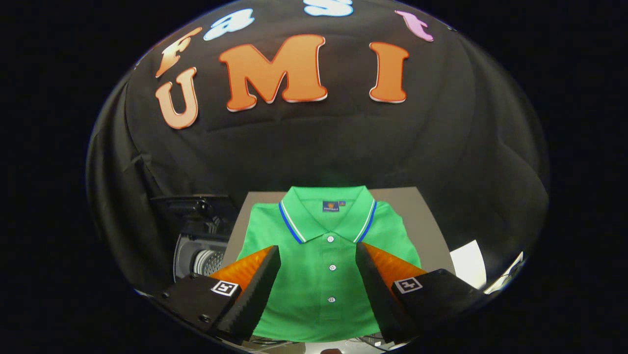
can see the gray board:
1
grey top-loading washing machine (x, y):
Grey top-loading washing machine not found
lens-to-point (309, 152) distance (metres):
0.672
